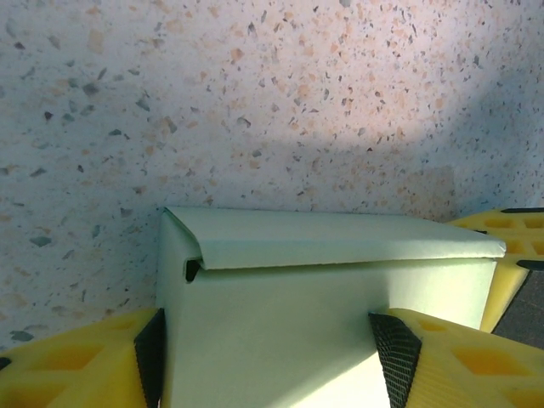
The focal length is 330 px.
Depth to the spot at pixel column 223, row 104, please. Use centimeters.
Around 9.7 cm.
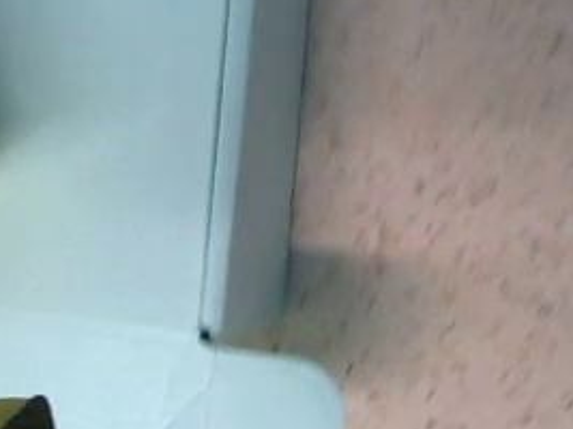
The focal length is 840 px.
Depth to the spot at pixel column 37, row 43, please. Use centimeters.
Around 22.0 cm.
